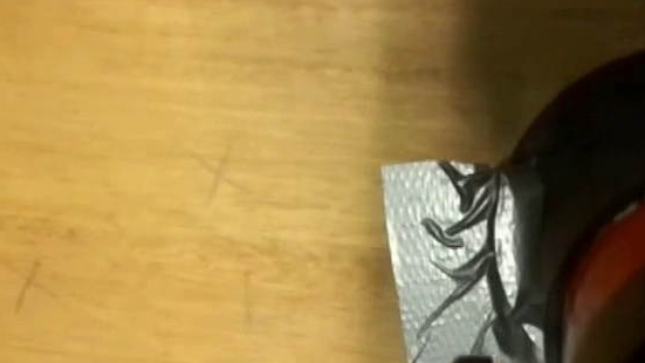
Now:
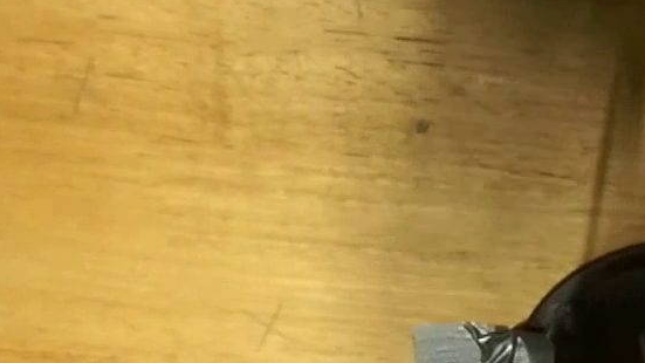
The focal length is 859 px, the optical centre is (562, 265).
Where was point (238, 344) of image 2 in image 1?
[184, 198]
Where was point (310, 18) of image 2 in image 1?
out of view
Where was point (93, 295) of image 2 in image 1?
[18, 138]
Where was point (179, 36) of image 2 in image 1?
out of view
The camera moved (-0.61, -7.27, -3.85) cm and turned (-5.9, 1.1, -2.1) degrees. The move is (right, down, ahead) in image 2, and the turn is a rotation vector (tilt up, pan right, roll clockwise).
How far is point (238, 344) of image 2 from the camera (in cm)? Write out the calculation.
Match in image 1: (184, 198)
Lens distortion: small
Without the rotation = (184, 198) rotated by (5.9, -1.1, 2.1) degrees = (163, 92)
Disparity in y = 92 − 344 = -252 px
Pixels from centre = 92 − 265 = -173 px
Depth = (focal length × move down − pixels from centre × move ahead) / disparity = (859 × (-7.27) − (-173) × (-3.85)) / (-252) = (-6244.93 − 666.05) / (-252) = -6910.98 / (-252) = 27.4 cm
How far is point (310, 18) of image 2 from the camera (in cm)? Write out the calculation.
Match in image 1: out of view, so can't triangulate
Depth by eye ≈ 22.6 cm
